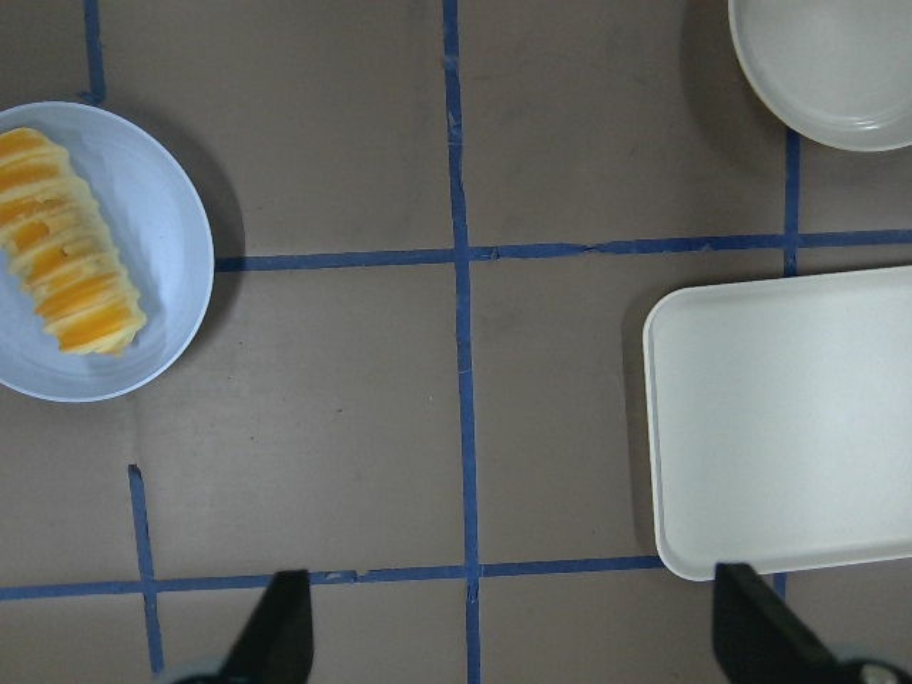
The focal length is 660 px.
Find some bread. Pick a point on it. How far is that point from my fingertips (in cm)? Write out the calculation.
Where the fingertips would meet: at (507, 580), depth ≈ 16.0 cm
Bread: at (64, 242), depth ≈ 42.6 cm
Ahead = object depth - fingertip depth = 42.6 - 16.0 = 26.6 cm
Right of the fingertips ≈ -26.5 cm
Down from the fingertips ≈ -12.1 cm
Straight-line distance = √(ahead² + right² + down²) = √(26.6² + (-26.5)² + (-12.1)²) = 39.4 cm
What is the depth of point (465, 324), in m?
0.481
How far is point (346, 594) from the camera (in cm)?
50.7
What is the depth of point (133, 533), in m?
0.498
